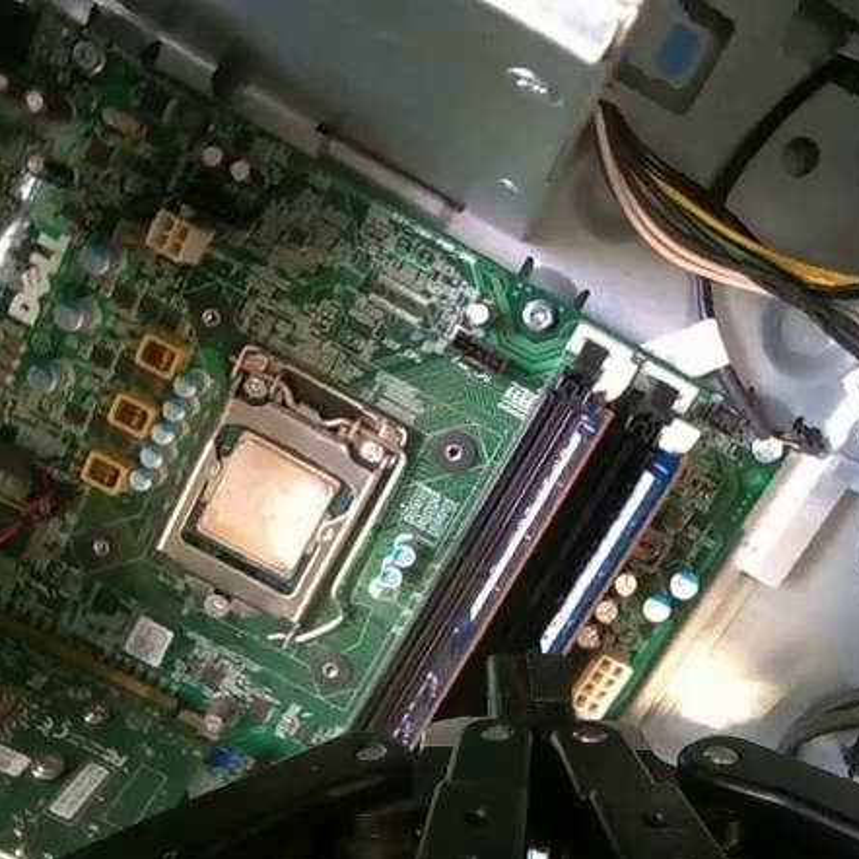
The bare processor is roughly 3.2 centimetres across.
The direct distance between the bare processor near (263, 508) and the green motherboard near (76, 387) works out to 6.2 centimetres.
